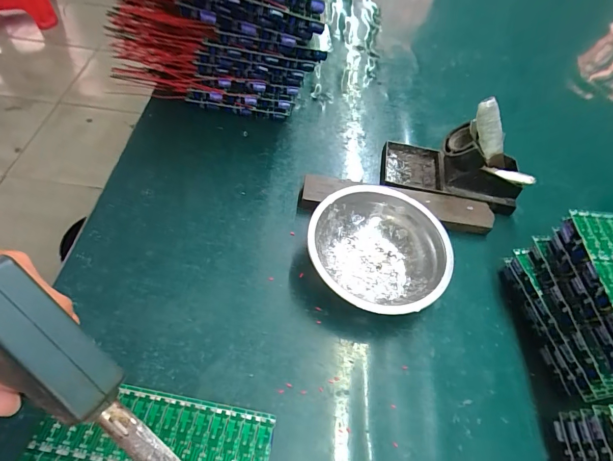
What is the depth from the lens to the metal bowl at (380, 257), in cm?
33.5
